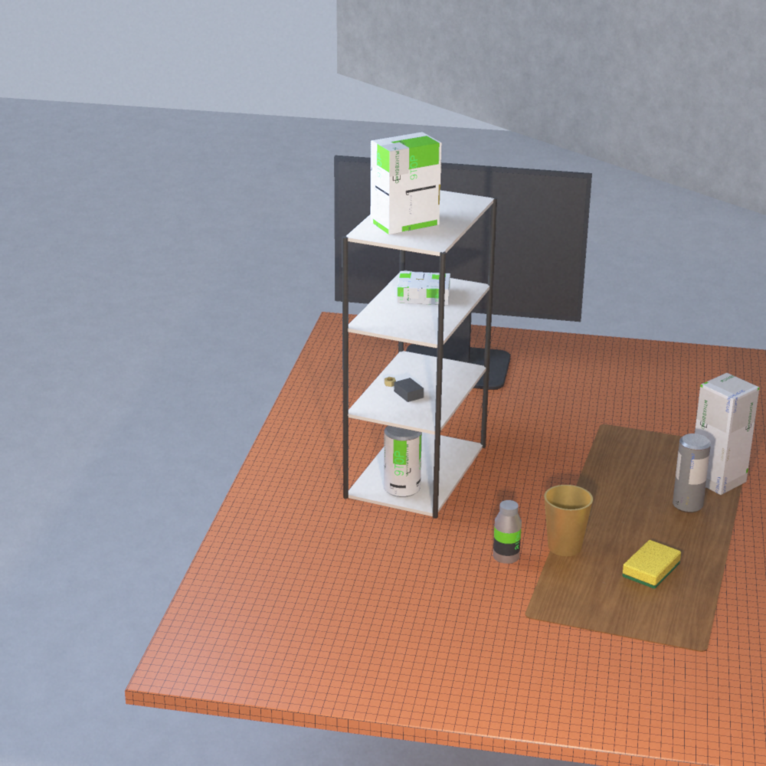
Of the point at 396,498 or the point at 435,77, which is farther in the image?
the point at 435,77

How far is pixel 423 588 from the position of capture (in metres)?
2.465

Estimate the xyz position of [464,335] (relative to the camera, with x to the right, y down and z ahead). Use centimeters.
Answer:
(16.8, -9.7, 313.2)

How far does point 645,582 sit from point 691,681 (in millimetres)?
244

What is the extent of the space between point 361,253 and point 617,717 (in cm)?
122.0

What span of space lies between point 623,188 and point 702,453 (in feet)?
12.878

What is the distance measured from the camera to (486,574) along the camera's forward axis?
8.213 ft

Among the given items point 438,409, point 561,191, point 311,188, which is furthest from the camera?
point 311,188

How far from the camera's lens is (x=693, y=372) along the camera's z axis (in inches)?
124.17

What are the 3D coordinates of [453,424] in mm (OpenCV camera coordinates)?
(135, 81, 2949)

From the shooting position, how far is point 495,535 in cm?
251.9

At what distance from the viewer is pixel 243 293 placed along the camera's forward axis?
5.415 metres

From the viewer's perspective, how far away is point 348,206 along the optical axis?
9.965ft

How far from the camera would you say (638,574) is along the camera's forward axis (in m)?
2.474

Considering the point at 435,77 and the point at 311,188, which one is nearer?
the point at 311,188

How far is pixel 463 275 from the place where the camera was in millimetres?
3060

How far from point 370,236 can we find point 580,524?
0.586 m
